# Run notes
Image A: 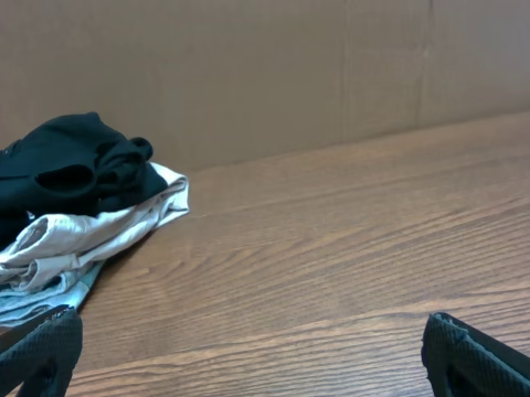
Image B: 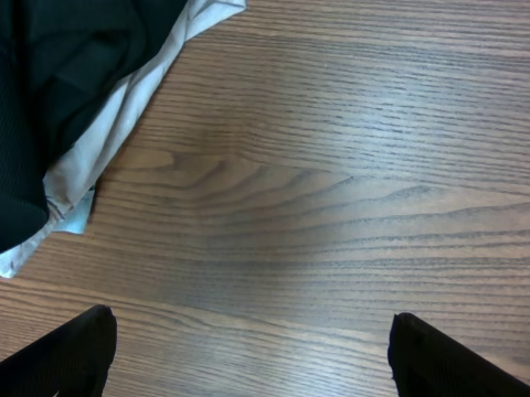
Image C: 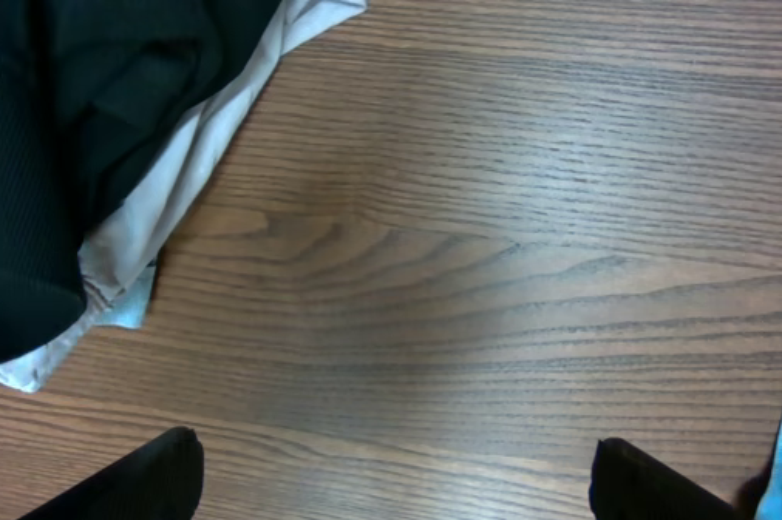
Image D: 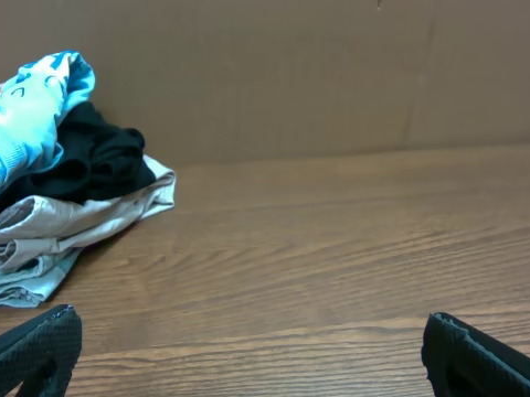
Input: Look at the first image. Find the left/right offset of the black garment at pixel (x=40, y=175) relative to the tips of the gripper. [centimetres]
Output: left by 19.2
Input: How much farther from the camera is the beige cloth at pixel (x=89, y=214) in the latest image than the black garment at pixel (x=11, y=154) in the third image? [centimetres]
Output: 21.1
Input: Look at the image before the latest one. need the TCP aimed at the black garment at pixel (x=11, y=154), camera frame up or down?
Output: up
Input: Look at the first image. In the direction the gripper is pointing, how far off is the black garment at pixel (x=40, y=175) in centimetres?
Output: 22.5
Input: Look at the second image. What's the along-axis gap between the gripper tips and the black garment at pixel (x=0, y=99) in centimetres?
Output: 7.7
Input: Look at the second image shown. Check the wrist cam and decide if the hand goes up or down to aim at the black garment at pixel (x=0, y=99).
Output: up
